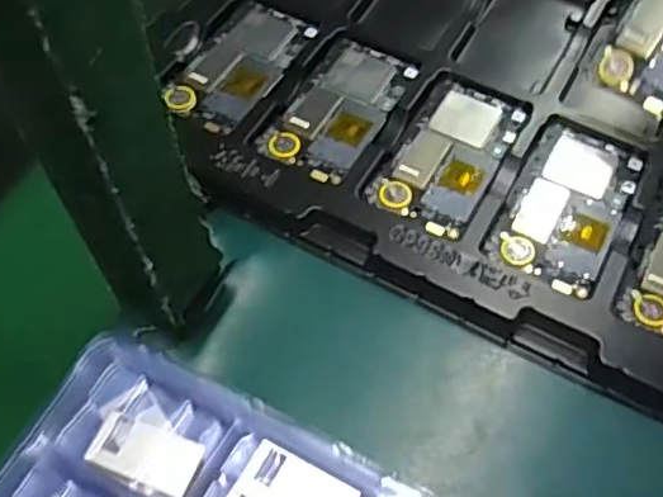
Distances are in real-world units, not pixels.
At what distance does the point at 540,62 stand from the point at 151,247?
343 millimetres

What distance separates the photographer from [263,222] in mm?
463

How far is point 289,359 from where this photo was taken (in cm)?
41.4

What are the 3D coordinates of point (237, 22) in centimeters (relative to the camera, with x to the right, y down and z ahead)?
(-7.0, -17.0, 53.8)

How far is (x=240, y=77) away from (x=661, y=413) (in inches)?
13.58

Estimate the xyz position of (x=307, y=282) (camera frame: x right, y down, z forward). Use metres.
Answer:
(-0.015, 0.020, 0.436)

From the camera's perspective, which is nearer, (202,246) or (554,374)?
(202,246)

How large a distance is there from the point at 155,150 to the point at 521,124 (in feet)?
0.917

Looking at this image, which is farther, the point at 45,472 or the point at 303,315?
the point at 303,315

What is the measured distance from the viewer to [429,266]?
41.9 cm

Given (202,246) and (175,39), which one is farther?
(175,39)

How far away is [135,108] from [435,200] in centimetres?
22.8

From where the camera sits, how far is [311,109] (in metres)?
0.494

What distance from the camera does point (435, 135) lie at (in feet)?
1.581

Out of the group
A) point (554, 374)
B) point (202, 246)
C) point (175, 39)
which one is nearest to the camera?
point (202, 246)

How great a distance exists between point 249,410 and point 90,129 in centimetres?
12.4

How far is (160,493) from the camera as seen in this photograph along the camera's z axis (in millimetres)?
278

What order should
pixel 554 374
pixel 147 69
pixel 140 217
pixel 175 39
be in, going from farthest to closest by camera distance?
pixel 175 39 → pixel 554 374 → pixel 140 217 → pixel 147 69

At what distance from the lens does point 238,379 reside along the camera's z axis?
401 mm

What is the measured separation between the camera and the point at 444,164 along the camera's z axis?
0.468 meters

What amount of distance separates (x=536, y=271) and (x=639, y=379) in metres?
0.084

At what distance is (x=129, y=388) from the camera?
0.981 feet

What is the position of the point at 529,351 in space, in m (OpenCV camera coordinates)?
(0.114, 0.060, 0.410)
